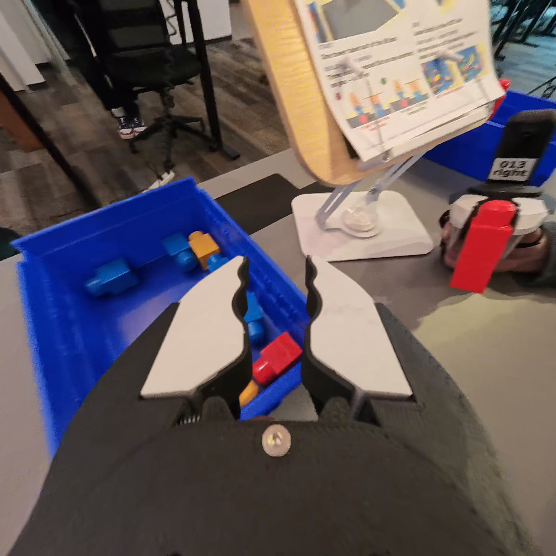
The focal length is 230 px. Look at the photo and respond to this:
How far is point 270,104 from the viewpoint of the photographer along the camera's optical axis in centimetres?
243.2

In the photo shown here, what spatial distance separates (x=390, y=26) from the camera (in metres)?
0.23

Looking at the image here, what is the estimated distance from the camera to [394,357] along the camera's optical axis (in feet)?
0.23

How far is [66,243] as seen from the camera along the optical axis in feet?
0.93

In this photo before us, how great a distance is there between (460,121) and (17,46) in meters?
3.90

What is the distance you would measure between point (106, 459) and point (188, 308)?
48mm

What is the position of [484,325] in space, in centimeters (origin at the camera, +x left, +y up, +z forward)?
(-28.3, -6.5, 32.0)

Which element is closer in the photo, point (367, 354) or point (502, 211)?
point (367, 354)

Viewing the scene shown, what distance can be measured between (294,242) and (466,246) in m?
0.23

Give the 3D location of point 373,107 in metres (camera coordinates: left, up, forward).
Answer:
(-0.096, 0.170, 0.232)

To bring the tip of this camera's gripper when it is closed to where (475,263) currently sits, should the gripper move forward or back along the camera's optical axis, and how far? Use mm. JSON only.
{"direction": "forward", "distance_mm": 107}

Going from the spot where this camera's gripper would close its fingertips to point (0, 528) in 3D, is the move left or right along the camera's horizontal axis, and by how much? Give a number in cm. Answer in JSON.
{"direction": "left", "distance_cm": 24.6}

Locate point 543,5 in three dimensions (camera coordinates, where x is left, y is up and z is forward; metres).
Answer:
(-3.611, 3.701, 3.167)

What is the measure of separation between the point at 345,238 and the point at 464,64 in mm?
251

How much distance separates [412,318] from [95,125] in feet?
9.51

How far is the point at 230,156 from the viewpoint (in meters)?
1.81

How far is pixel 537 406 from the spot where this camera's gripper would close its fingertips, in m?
0.36

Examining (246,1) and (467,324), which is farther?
(467,324)

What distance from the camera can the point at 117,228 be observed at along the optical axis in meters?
0.31

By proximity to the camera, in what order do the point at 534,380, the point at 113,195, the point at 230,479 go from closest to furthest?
the point at 230,479 → the point at 534,380 → the point at 113,195

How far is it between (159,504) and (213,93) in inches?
84.58

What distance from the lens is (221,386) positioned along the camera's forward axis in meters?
0.07

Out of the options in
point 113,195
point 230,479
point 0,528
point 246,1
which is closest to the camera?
point 230,479

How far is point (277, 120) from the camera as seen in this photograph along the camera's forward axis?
2.23 meters

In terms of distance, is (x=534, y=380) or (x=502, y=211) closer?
(x=502, y=211)

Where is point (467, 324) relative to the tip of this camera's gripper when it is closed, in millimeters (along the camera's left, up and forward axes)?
(-259, -74, 177)

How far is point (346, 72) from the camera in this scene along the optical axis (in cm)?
21.9
